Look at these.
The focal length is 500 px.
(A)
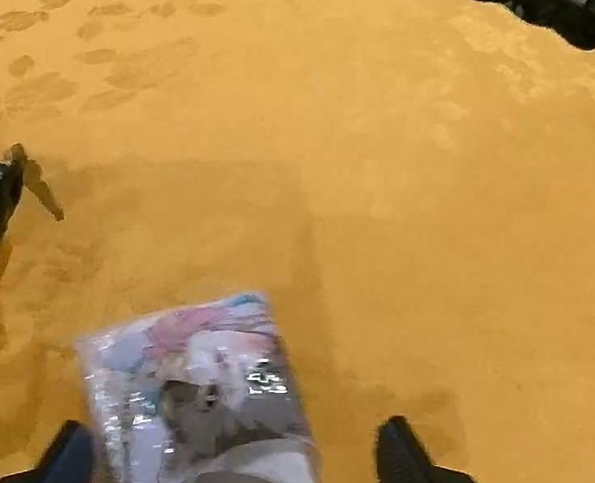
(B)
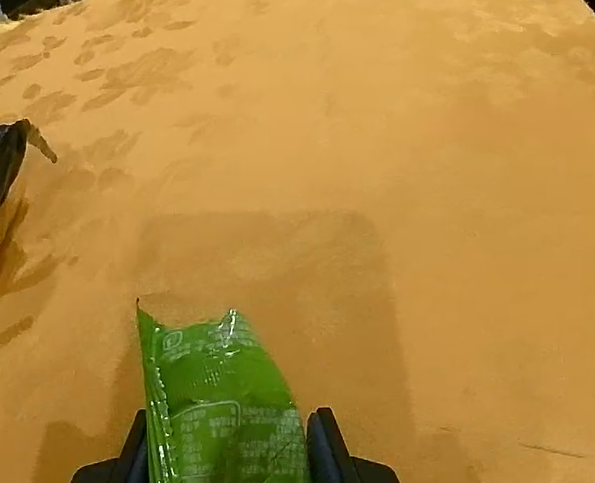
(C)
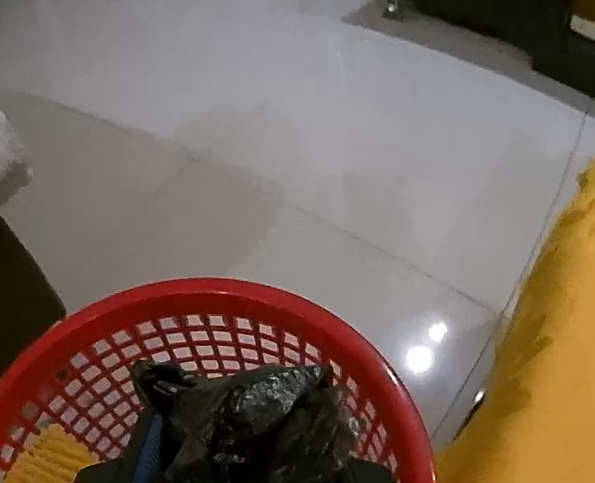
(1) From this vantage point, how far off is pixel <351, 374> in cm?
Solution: 20.8
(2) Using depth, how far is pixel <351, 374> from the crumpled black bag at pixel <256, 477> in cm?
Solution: 12.7
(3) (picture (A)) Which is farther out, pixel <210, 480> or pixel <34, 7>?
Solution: pixel <34, 7>
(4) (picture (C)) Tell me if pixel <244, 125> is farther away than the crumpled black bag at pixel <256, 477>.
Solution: yep
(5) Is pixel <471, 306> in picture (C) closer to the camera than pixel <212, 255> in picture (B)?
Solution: nope
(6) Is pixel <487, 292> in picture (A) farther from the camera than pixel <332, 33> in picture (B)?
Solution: nope
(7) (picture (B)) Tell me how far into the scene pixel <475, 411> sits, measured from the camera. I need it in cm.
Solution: 13.9
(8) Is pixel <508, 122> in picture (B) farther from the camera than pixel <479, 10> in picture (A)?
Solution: nope
